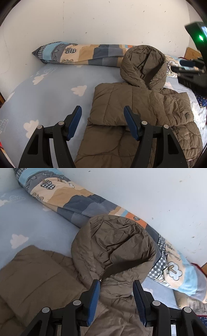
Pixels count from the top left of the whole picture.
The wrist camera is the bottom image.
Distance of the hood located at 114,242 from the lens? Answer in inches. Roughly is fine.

16

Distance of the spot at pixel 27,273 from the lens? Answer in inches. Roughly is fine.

8

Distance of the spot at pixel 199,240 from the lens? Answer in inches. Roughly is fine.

28

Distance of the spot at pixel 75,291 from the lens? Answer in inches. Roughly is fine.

9

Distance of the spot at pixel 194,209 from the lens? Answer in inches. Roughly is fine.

24

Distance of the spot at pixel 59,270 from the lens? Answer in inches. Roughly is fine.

10

